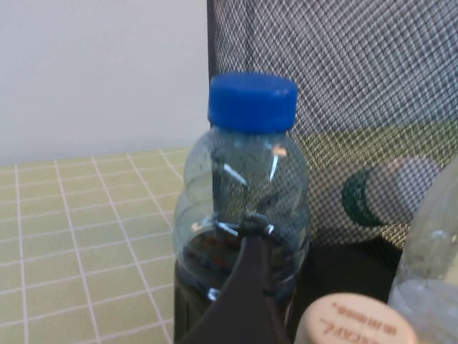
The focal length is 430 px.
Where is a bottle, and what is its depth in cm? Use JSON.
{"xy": [245, 175], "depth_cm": 19.6}
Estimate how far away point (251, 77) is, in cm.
20.0
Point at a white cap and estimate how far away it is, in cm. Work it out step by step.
Location: (344, 318)
Edge pixels: (301, 318), (403, 318)
Apparent span = 403 - 301 = 102 px
Physical span ≈ 2.8 cm
Depth = focal length × physical span / apparent span = 430 × 2.8 / 102 = 11.8 cm
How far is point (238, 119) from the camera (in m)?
0.181
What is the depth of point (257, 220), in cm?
20.4
